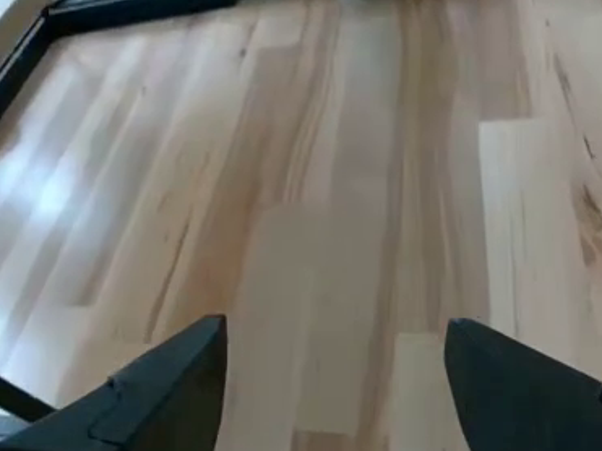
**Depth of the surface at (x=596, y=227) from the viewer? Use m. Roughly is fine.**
approx. 0.26 m

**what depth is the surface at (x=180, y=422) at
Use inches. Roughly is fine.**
approx. 3 in

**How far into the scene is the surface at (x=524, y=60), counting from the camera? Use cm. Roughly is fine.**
approx. 35 cm

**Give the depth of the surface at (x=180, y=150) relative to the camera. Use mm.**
approx. 380 mm

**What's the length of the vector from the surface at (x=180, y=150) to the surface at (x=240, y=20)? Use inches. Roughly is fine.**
approx. 6 in

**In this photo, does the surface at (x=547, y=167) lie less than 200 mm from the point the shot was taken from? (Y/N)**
N

